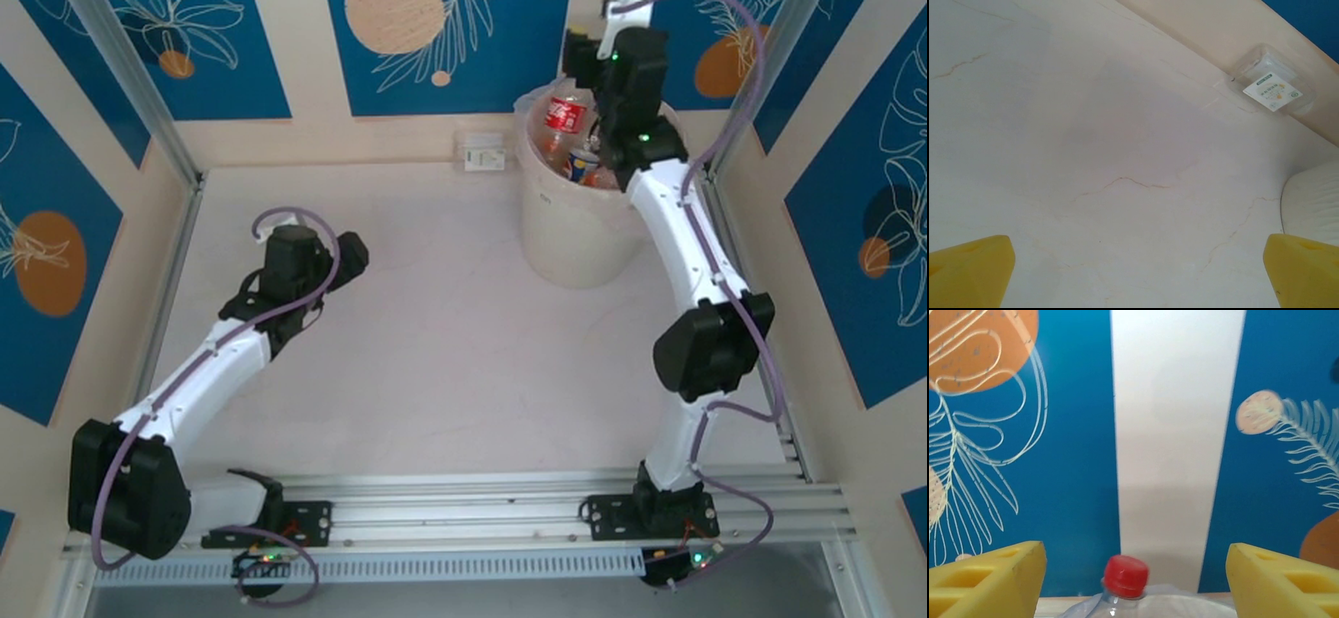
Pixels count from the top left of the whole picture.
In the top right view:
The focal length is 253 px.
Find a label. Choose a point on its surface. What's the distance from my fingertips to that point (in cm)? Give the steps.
Where the fingertips would meet: pixel (1138, 247), depth ≈ 9.4 cm
Label: pixel (1275, 86), depth ≈ 44.6 cm
Forward = object depth - fingertip depth = 44.6 - 9.4 = 35.2 cm
Right of the fingertips ≈ 25.0 cm
Down from the fingertips ≈ -15.4 cm
Distance = sqrt(forward^2 + right^2 + down^2) = sqrt(35.2^2 + 25.0^2 + (-15.4)^2) = 45.8 cm
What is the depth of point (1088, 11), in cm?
37.9
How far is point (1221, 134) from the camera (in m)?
0.420
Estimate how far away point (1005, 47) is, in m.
0.296
